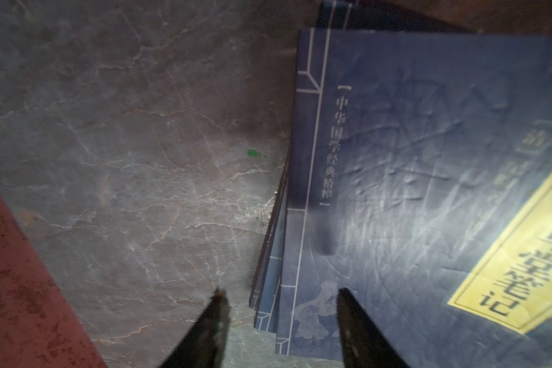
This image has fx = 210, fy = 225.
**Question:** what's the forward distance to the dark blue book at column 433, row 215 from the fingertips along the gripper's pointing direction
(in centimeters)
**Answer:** approx. 0.9 cm

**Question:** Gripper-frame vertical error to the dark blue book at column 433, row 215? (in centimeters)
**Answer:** 3.7 cm up

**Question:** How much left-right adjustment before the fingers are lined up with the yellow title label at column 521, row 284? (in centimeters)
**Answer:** 9.9 cm to the right

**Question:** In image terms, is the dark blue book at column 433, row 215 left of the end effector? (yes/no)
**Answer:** no

